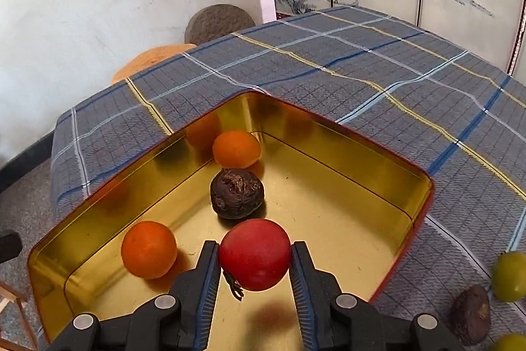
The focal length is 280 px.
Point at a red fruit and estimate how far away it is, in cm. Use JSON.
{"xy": [255, 254], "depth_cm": 10.3}
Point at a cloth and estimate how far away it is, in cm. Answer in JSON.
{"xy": [412, 76], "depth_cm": 31.8}
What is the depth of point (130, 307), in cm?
16.7
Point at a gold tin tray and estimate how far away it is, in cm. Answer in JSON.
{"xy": [349, 161], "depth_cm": 19.9}
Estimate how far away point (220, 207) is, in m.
0.194
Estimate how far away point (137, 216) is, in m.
0.217
